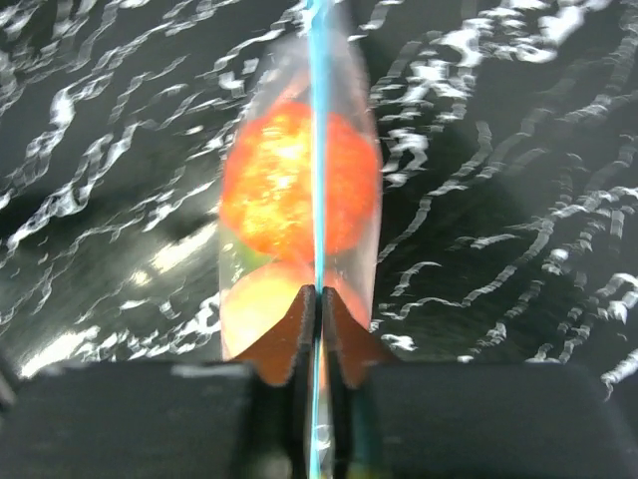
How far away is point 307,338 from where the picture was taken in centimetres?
9.3

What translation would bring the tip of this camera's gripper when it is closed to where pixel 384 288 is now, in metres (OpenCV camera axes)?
(0.049, 0.015, 0.151)

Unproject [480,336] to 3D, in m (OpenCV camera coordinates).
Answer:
(0.119, 0.070, 0.292)

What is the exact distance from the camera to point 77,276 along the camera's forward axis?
0.333m

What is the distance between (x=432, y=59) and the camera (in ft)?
0.959

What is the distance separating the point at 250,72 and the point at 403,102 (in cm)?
12.3

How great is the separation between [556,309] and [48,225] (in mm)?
419

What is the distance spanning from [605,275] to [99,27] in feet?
1.467

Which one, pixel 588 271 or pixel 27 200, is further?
pixel 27 200

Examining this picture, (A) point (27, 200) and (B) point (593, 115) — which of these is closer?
(B) point (593, 115)

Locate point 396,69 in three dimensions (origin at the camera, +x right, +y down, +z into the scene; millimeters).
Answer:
(56, -133, 296)

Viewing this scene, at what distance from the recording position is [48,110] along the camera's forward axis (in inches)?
13.15

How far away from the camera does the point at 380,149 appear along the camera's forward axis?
0.299m

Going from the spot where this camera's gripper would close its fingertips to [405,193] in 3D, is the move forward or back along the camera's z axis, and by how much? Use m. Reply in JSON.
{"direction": "forward", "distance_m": 0.148}

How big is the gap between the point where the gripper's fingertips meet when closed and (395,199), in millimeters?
168

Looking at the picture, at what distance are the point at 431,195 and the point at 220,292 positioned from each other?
0.183 m

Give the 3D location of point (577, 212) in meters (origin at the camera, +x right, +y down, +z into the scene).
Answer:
(0.185, -0.023, 0.281)

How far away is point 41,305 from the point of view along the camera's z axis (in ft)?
1.111

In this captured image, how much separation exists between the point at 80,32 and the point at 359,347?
38.2 cm

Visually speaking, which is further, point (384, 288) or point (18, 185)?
point (18, 185)

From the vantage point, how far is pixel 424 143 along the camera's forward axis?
11.59 inches

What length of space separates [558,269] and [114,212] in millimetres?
355

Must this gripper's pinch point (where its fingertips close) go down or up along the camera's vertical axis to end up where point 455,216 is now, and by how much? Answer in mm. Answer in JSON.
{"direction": "up", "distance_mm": 40}

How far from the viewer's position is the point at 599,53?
0.910 feet

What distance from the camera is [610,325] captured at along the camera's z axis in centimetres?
28.0
